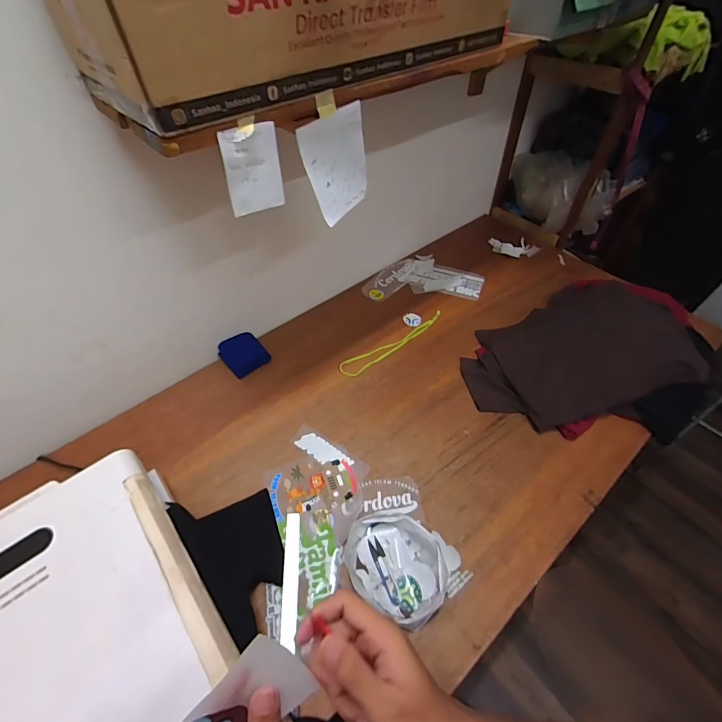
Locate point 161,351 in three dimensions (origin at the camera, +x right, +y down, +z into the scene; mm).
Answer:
(-524, -26, 977)

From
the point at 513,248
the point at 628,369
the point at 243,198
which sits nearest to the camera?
the point at 243,198

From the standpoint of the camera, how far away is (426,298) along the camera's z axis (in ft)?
4.005

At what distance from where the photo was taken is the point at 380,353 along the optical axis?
1.059 m

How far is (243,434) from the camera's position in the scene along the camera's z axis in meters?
0.915

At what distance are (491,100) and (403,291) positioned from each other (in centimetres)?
69.4

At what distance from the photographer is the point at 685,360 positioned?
914 mm

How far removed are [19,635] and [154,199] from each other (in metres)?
0.766

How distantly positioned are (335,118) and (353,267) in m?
1.030

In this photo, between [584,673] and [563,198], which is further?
[584,673]

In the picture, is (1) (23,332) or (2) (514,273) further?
(2) (514,273)

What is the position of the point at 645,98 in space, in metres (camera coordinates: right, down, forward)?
(0.768, -0.708, 1.001)

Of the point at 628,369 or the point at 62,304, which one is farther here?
the point at 628,369

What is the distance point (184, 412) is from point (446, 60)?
36.83 inches

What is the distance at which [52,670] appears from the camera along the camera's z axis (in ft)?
1.654

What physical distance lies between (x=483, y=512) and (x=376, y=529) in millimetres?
231

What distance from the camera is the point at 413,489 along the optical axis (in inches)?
32.46

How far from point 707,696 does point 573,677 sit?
0.396 meters

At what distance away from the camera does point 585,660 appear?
1423 mm

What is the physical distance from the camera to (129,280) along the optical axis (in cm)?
86.0

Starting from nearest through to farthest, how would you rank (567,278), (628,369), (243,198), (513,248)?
(243,198)
(628,369)
(567,278)
(513,248)

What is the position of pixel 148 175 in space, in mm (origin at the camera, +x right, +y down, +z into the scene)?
(-420, -366, 733)

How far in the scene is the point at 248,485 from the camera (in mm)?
832
